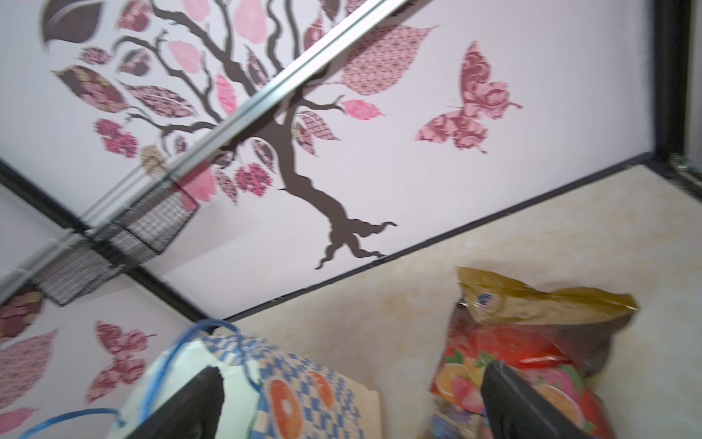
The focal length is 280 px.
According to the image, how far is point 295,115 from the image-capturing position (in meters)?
0.542

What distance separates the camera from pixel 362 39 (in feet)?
1.515

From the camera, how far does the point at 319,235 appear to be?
702 mm

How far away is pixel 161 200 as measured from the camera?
2.144ft

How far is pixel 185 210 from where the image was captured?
0.679m

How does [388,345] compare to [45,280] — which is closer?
[388,345]

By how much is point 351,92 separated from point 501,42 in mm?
255

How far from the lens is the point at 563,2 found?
41.3 centimetres

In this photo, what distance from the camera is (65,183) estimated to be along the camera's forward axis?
2.164 feet

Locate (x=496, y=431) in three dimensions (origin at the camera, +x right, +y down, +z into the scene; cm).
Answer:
(4.8, 6.5, 9.1)

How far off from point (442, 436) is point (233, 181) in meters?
0.582

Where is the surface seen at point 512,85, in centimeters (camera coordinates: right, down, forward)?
(28.1, -21.7, 48.2)

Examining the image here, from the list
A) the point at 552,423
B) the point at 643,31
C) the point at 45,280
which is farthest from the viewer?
the point at 45,280

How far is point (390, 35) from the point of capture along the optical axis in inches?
17.95

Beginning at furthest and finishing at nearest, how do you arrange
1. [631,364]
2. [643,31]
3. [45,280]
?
[45,280] > [643,31] > [631,364]

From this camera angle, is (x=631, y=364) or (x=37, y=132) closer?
(x=631, y=364)

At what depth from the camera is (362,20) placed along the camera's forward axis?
0.417 meters

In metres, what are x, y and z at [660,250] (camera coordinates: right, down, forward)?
(0.414, 0.039, 0.369)

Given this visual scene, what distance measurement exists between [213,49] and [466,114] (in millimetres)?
461

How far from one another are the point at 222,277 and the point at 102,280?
26.5 cm

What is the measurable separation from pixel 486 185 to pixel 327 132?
347 millimetres

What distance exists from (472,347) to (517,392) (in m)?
0.312
